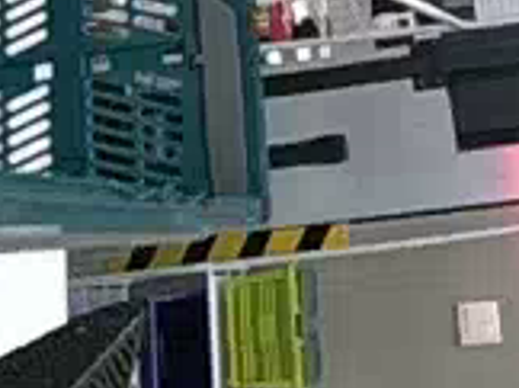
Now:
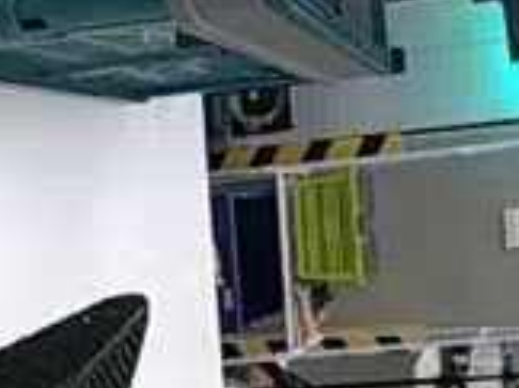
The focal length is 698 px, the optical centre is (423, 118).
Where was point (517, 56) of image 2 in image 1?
[463, 145]
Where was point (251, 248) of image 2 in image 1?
[178, 356]
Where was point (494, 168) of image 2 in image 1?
[447, 259]
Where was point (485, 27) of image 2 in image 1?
[435, 109]
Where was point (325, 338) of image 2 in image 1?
out of view
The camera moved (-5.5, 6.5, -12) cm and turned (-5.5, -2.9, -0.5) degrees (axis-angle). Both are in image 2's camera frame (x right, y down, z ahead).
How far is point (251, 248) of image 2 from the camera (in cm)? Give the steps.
In image 1: (178, 356)
Lens distortion: small
With the camera's turn undone = (178, 356) rotated by (5.5, 2.9, 0.5) degrees = (221, 278)
Disparity in x = 221 - 251 = -30 px
Pixels from centre = 221 - 423 = -202 px
Depth = (focal length * move right - pixels from centre * move ahead) / disparity = (698 * (-5.5) - (-202) * (-12)) / (-30) = (-3839 - 2424) / (-30) = -6263 / (-30) = 208.8 cm
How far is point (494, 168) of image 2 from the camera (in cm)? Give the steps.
In image 1: (447, 259)
Lens distortion: small
With the camera's turn undone = (447, 259) rotated by (5.5, 2.9, 0.5) degrees = (481, 191)
Disparity in y = 191 - 168 = 23 px
Pixels from centre = 191 - 118 = 73 px
Depth = (focal length * move down - pixels from centre * move ahead) / disparity = (698 * 6.5 - 73 * (-12)) / 23 = (4537 - (-876)) / 23 = 5413 / 23 = 235.3 cm
